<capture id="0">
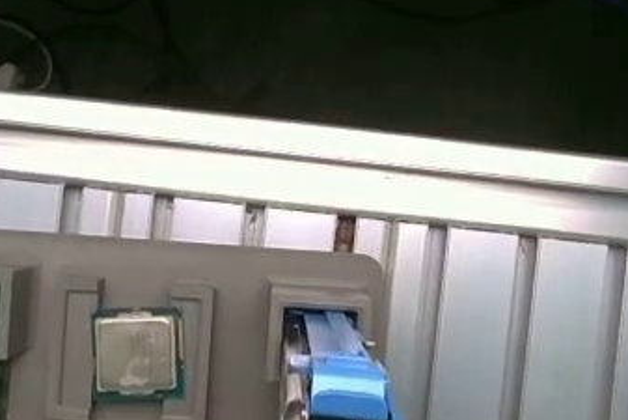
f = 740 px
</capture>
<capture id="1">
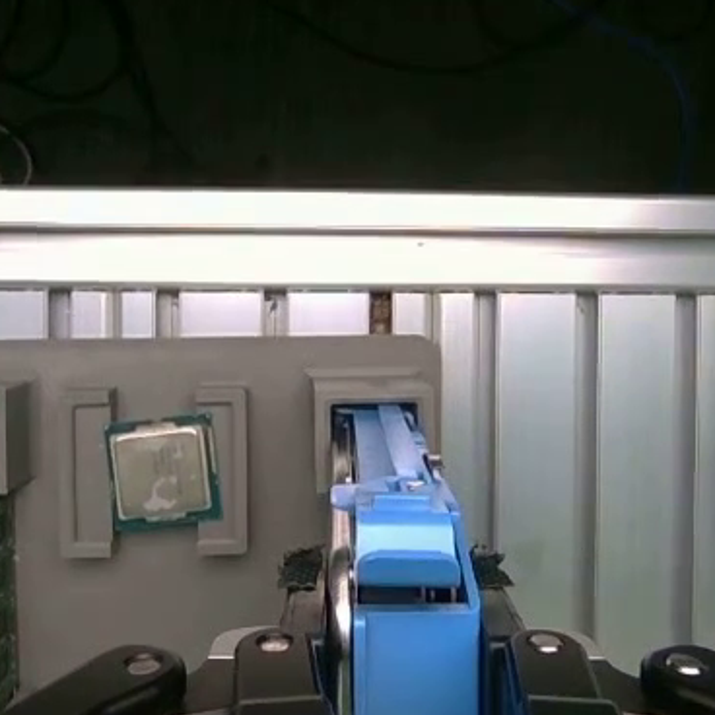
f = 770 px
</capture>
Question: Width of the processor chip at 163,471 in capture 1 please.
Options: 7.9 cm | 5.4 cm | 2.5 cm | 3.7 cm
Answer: 3.7 cm

